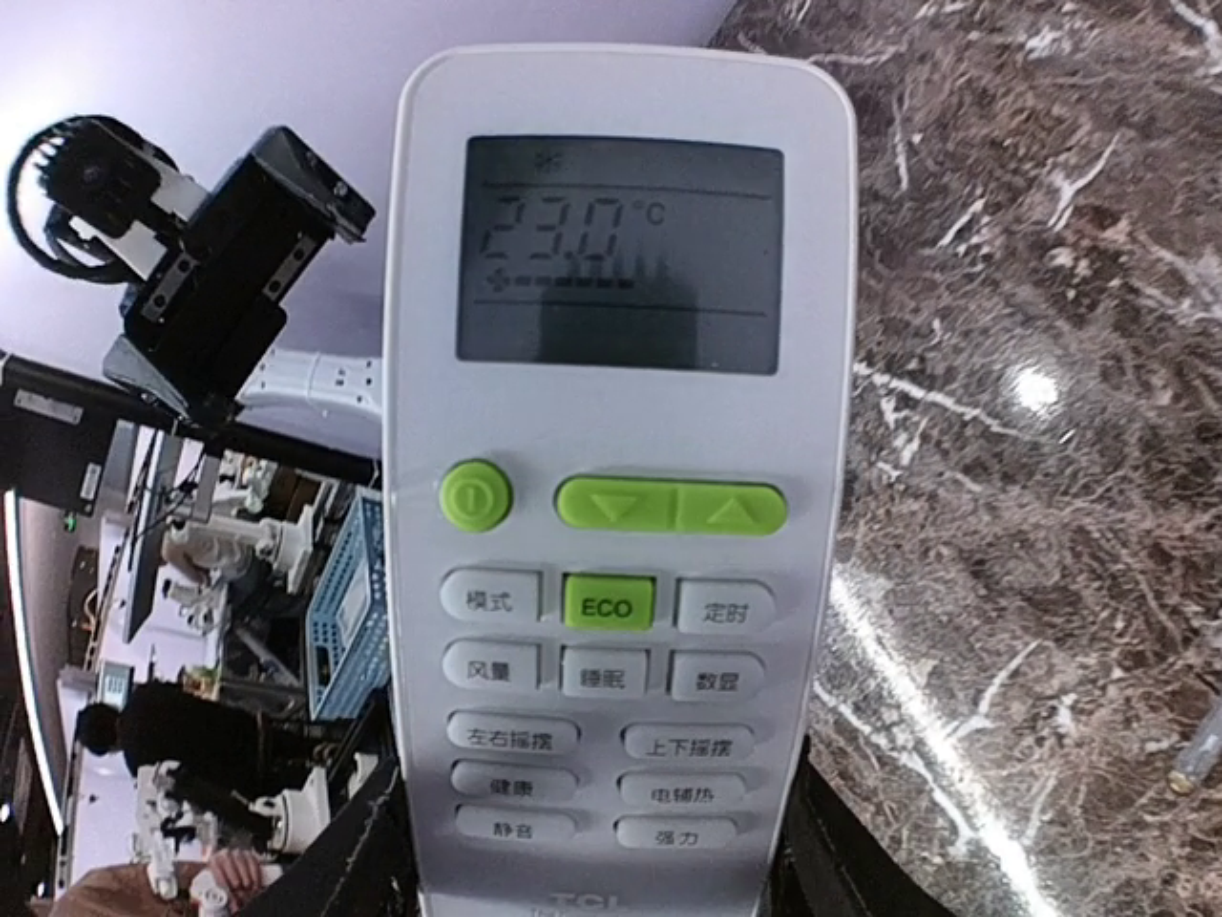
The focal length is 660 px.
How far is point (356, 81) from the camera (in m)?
0.56
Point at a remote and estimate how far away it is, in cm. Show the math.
Pixel: (596, 442)
Edges: (384, 481), (841, 481)
Span in pixels = 841 - 384 = 457 px
True span ≈ 5.4 cm
Distance from the camera = focal length · true span / span in pixels = 660 · 5.4 / 457 = 7.8 cm
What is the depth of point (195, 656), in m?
3.10
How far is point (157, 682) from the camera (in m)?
2.24
